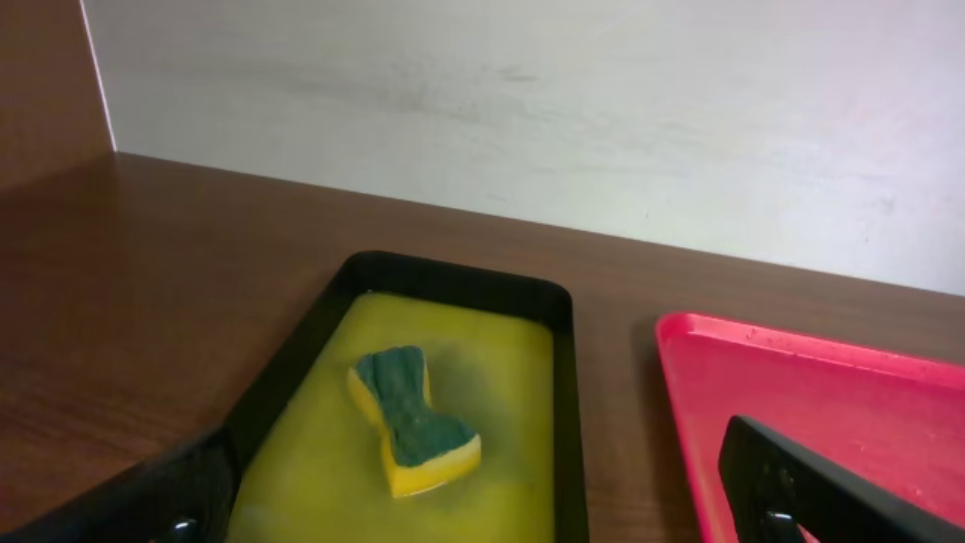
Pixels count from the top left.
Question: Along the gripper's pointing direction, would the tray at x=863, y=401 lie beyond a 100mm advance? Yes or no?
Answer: Yes

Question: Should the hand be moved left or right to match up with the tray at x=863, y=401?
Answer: Right

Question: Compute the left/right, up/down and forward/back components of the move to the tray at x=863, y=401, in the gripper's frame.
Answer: Right 308mm, down 195mm, forward 238mm

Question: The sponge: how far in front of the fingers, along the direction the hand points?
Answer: 127mm

